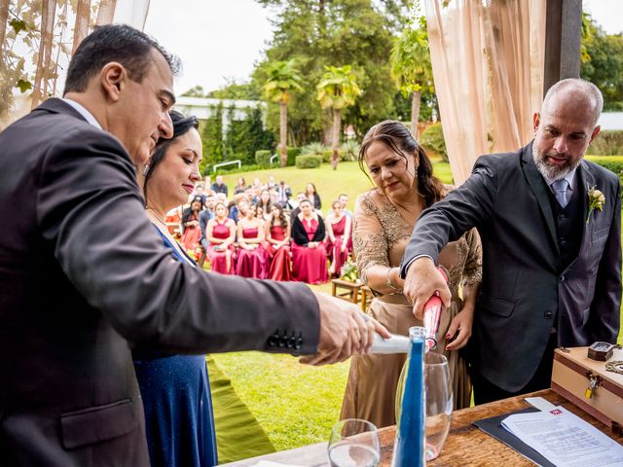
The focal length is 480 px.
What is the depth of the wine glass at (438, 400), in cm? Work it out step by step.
Endpoints: (436, 352), (437, 457)
Actual size ~ 23.6 cm
Size in the image = sqrt((437 - 436)**2 + (457 - 352)**2) = 105 px
Distance from the camera = focal length * actual size / size in the image = 480 * 23.6 / 105 = 107.9 cm
